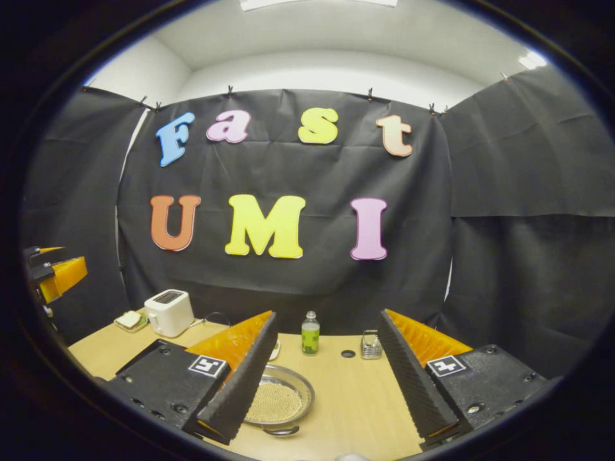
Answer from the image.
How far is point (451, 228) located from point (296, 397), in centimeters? 107.5 centimeters
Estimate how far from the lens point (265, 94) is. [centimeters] 96.6 centimeters
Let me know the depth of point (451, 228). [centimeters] 90.7 centimeters
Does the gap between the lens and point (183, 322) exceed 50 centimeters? Yes
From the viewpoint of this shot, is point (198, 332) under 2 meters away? Yes
